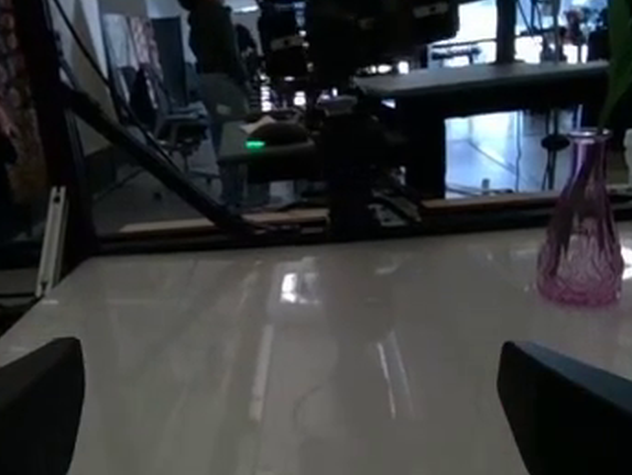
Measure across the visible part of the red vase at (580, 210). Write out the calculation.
Actual size ≈ 14.7 cm
Endpoints: (580, 131), (580, 305)
Size in the image = 305 − 131 = 174 px
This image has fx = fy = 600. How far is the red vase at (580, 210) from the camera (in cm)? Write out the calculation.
Depth = focal length × actual size ÷ size in the image = 600 × 14.7 ÷ 174 = 50.7 cm
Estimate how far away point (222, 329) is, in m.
0.544
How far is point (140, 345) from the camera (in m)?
0.531
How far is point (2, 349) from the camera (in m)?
0.555
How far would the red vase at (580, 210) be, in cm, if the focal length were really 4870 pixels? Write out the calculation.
Depth = focal length × actual size ÷ size in the image = 4870 × 14.7 ÷ 174 = 411.4 cm
